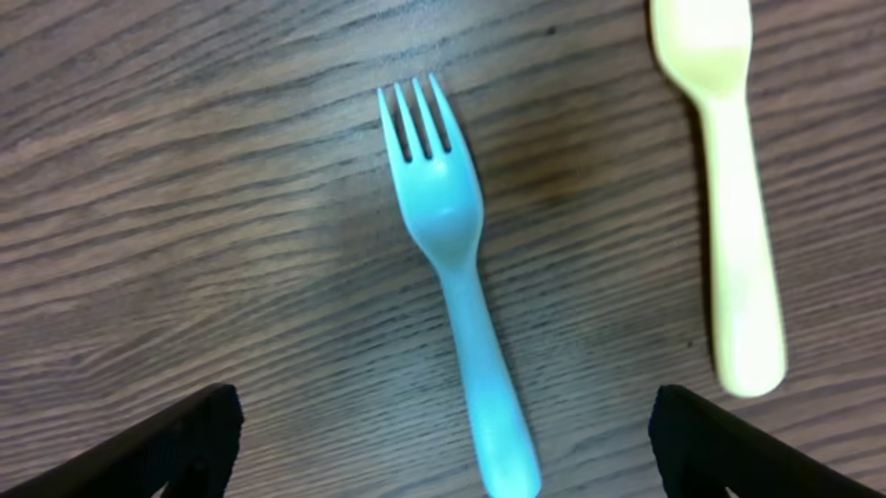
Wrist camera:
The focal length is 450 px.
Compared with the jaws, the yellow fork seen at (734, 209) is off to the right.
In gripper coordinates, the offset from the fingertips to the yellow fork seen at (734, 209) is 87 mm right, 27 mm up and 53 mm forward.
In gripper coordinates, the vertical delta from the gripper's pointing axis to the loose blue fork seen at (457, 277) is 5 mm up.
